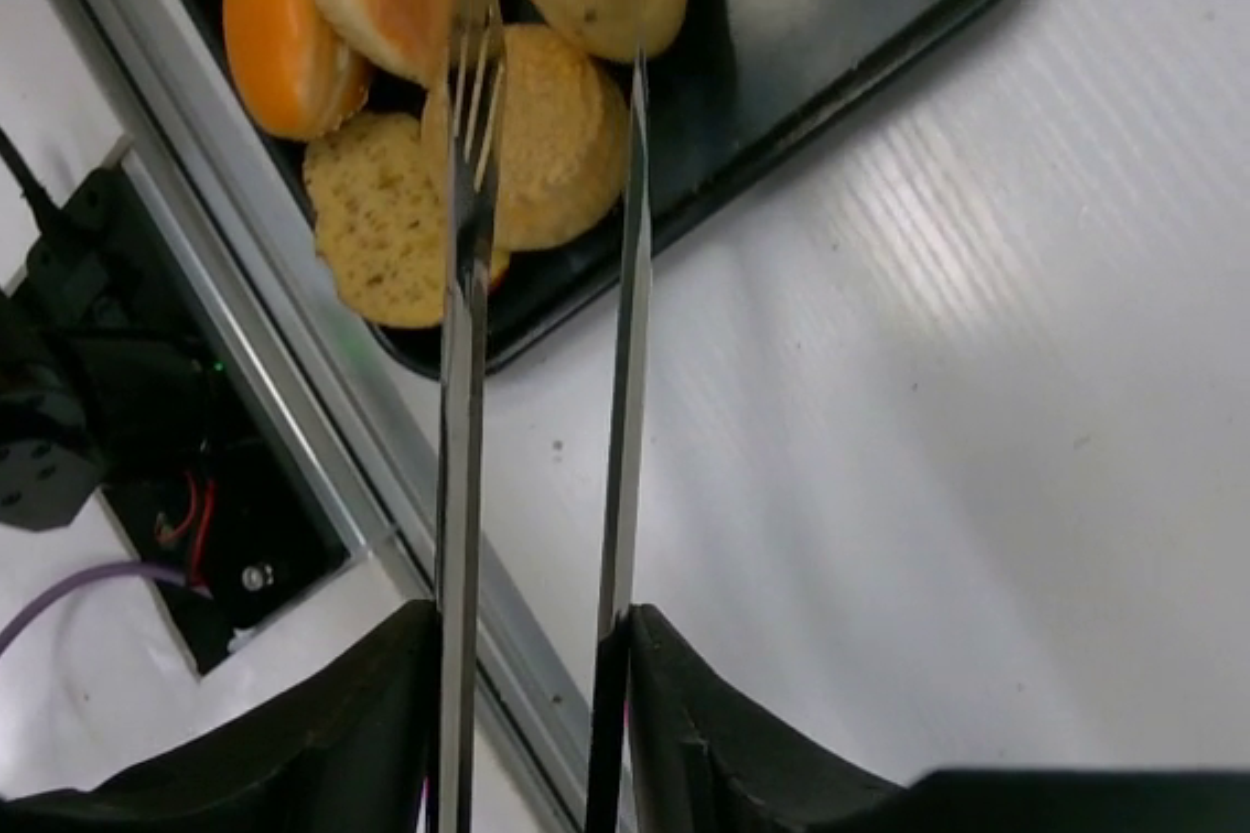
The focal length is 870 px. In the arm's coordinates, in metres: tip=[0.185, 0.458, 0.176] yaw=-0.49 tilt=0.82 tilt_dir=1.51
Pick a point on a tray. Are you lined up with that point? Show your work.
Tray: pixel (768, 65)
Where the gripper would land if it went straight down: (739, 506)
Offset right in the picture ≈ 0.007 m
Offset up in the picture ≈ 0.136 m
Picture right, in the arm's axes = (cos(yaw), sin(yaw)) = (cos(-0.49), sin(-0.49)) = (0.882, -0.471)
Picture up, in the arm's axes = (-sin(yaw), cos(yaw)) = (0.471, 0.882)
Move = offset right × picture right + offset up × picture up = 0.007 × (0.882, -0.471) + 0.136 × (0.471, 0.882) = (0.070, 0.117) m
Target = tip + move = (0.185, 0.458) + (0.070, 0.117) = (0.255, 0.575) m
Length of the move = √(0.070² + 0.117²) = 0.136 m
Lined up (within 0.02 m)? 0.136 ≥ 0.02, so no
